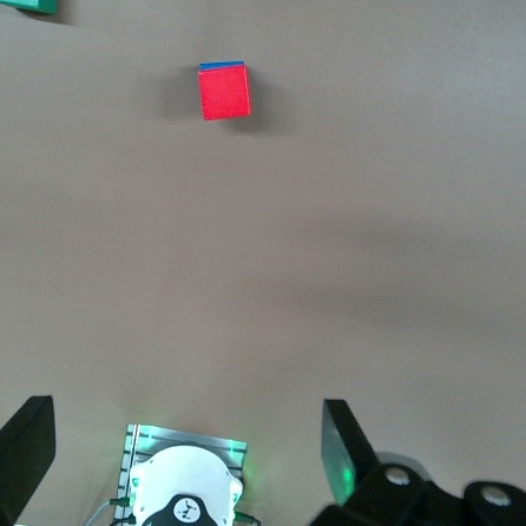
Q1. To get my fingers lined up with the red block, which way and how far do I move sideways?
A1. Right 1.5 centimetres.

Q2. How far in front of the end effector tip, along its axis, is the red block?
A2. 33.1 centimetres.

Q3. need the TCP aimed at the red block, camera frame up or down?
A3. Up.

